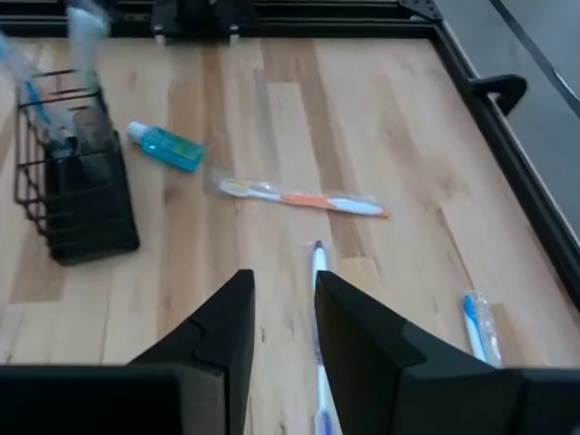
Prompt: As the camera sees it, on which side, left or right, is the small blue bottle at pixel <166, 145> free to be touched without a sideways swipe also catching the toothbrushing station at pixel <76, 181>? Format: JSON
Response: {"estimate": "right"}

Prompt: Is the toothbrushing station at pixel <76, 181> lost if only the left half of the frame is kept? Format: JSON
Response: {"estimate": "no"}

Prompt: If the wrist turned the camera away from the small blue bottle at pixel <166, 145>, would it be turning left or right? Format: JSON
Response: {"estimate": "right"}

